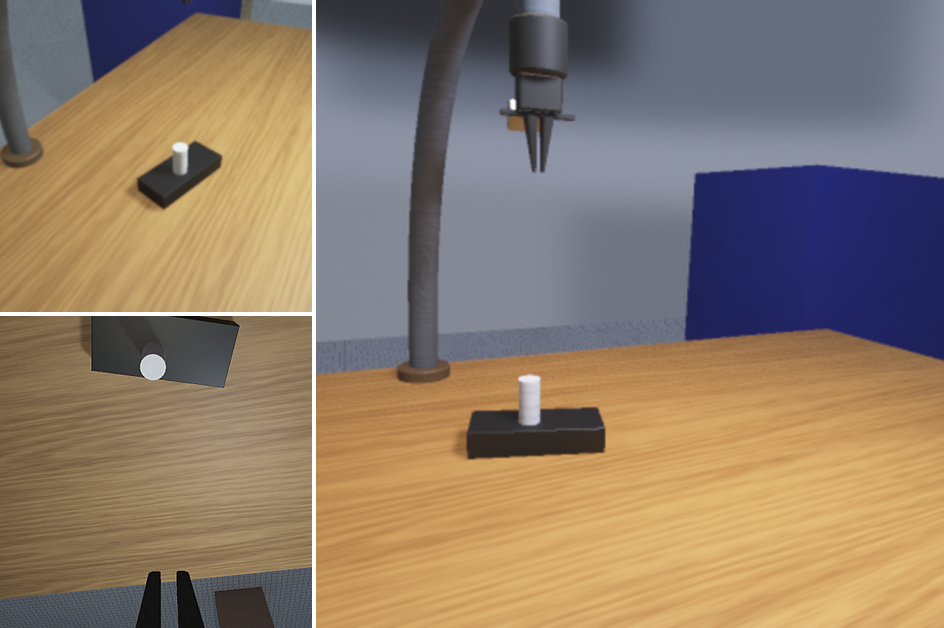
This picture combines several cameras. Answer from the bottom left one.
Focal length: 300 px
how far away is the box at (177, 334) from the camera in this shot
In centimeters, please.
35cm.

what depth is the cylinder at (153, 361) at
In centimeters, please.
31cm.

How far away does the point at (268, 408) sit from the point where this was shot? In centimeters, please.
44cm.

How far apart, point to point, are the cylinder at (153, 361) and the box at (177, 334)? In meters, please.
0.07m.

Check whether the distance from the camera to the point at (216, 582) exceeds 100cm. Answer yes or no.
Yes.

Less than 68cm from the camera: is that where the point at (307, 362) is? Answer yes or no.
Yes.

